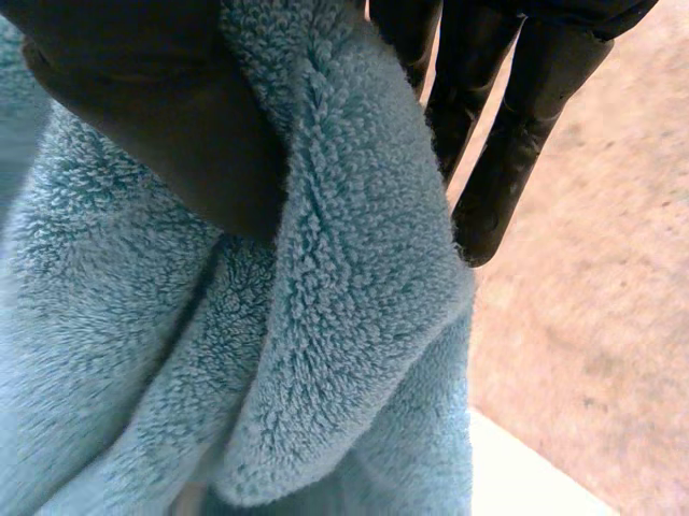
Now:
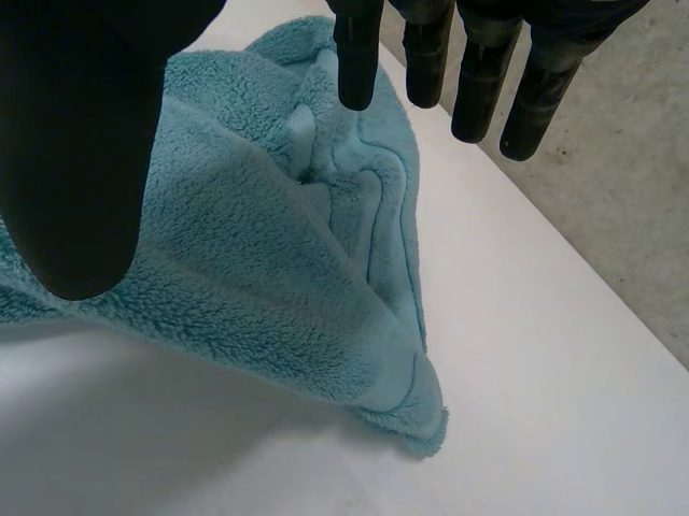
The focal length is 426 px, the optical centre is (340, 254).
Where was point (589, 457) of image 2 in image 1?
out of view
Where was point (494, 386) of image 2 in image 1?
out of view
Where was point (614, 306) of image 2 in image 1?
[543, 476]
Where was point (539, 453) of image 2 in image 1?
out of view
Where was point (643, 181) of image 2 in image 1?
[522, 346]
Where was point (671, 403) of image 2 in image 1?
out of view
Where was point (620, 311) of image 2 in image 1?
[550, 478]
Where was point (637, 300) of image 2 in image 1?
[562, 460]
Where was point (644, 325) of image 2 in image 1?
[578, 485]
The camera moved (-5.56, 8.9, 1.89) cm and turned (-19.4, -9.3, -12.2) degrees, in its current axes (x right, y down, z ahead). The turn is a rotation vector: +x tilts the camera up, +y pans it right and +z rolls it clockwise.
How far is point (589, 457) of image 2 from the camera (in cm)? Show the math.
In image 1: out of view, so can't triangulate
Estimated depth ≈ 39.0 cm
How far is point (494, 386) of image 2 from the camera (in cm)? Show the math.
In image 1: out of view, so can't triangulate
Estimated depth ≈ 38.3 cm
